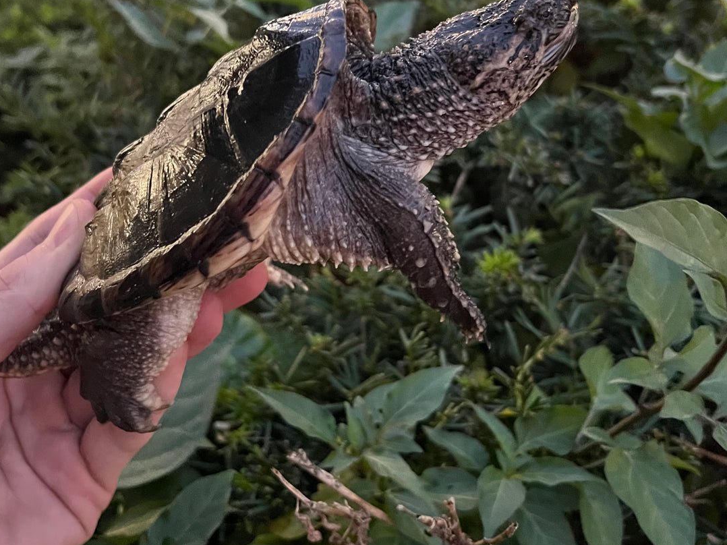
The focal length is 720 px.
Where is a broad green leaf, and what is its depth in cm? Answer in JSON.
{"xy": [181, 419], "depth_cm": 22.1}
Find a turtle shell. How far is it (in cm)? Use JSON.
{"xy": [212, 166], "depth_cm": 18.4}
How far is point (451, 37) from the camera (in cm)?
20.6
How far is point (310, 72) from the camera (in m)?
0.177
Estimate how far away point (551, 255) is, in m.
0.267
